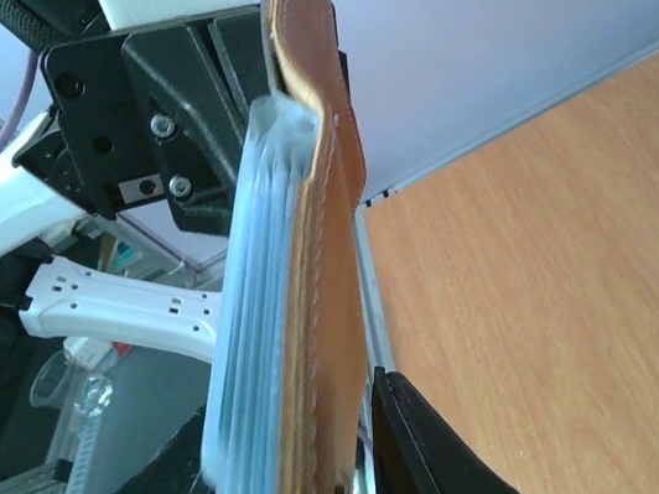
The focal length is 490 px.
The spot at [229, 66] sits 13cm from the camera.
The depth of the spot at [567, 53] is 62cm.
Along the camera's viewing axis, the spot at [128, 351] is 83cm out.
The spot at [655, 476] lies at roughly 36cm from the camera.
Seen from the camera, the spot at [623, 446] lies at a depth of 38cm.
